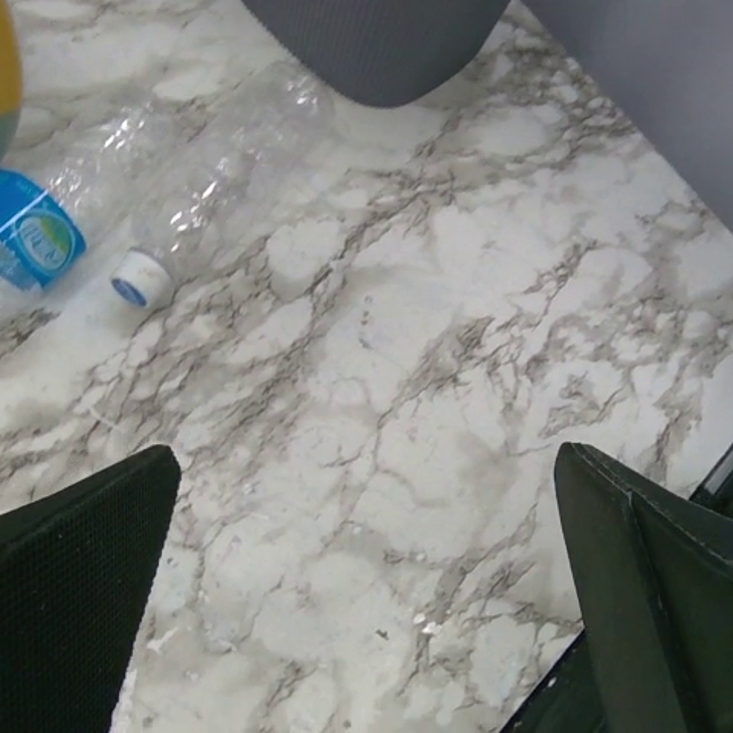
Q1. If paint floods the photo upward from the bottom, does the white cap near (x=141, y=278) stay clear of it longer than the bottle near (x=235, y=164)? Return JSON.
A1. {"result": "no"}

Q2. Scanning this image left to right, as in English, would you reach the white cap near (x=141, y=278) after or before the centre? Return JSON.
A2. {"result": "before"}

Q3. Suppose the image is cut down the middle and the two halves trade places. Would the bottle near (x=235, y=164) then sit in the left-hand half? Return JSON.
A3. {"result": "no"}

